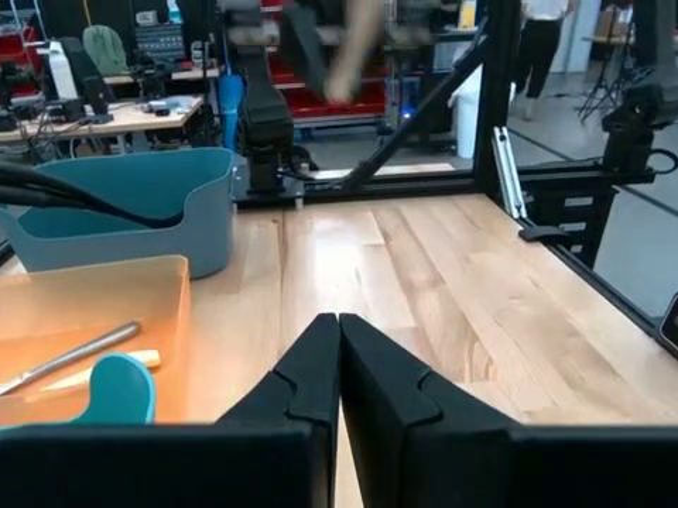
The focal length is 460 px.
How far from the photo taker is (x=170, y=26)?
4.217m

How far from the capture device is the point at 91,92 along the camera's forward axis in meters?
2.423

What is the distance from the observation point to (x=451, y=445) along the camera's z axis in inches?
1.80

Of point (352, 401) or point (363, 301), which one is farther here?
point (363, 301)

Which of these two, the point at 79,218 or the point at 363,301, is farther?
the point at 79,218

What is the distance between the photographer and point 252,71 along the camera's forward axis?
68.7cm

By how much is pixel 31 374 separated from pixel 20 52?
4976mm

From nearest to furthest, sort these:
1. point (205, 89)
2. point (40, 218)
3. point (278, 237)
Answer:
point (40, 218)
point (278, 237)
point (205, 89)

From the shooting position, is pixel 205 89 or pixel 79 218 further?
pixel 205 89

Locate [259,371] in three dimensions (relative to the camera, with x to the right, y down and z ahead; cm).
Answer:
(-7.1, 10.4, 39.9)

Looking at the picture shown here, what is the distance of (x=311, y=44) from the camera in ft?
1.210

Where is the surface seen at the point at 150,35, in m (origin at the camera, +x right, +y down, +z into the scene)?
(-1.799, -2.081, 4.205)

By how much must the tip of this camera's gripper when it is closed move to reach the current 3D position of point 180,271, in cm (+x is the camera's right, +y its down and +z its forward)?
(-15.7, -0.3, 32.9)

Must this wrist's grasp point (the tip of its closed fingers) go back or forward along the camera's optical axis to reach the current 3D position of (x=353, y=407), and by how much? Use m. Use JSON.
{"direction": "back", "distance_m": 0.025}

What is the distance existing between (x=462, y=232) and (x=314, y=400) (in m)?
0.629

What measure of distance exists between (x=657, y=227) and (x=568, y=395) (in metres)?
3.050

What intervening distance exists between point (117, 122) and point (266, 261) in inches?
75.27

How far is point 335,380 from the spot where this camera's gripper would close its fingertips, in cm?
3.5

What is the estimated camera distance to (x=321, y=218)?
722 millimetres

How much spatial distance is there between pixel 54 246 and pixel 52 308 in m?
0.076

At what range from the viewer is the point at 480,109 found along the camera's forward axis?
75.6 cm

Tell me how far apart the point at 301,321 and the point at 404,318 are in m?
0.105

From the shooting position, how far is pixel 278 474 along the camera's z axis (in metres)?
0.035

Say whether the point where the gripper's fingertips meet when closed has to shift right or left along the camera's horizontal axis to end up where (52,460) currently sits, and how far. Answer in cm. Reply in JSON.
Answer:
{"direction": "left", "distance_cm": 2.2}

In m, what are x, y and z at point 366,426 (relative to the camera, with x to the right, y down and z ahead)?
(0.004, 0.029, 0.077)

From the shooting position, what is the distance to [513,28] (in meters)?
0.690

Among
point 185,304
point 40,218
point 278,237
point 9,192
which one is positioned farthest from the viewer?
point 278,237
